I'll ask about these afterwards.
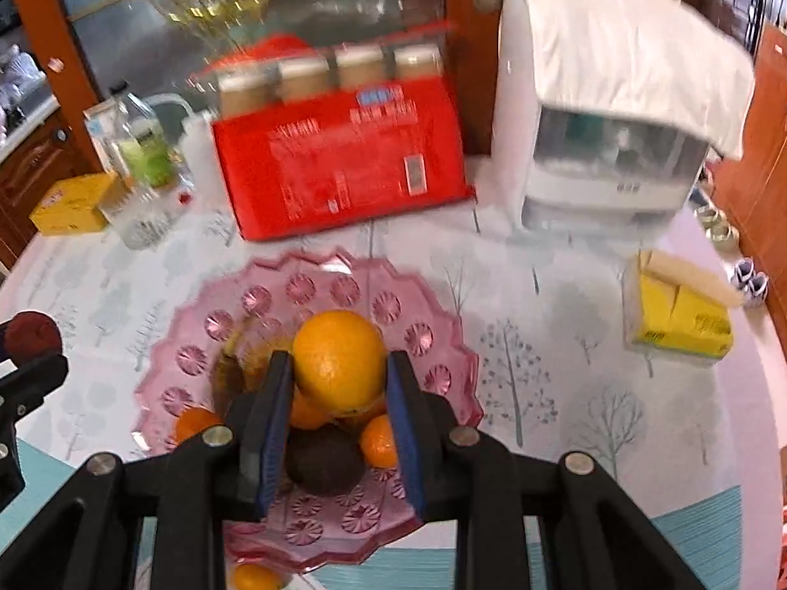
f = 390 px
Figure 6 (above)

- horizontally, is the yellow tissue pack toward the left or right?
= left
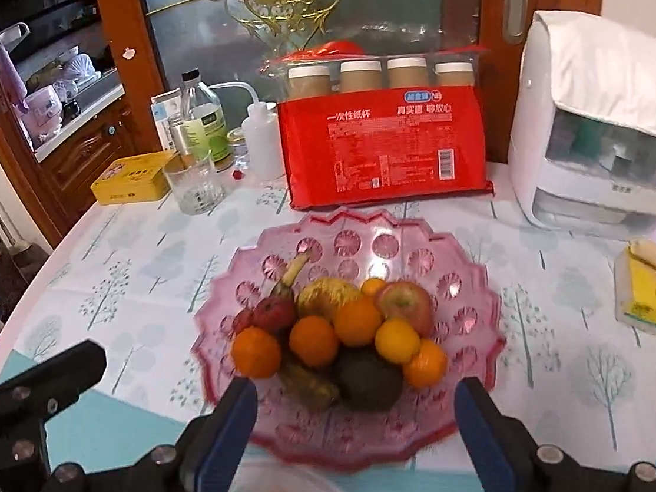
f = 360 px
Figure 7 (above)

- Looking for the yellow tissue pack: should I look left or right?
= right
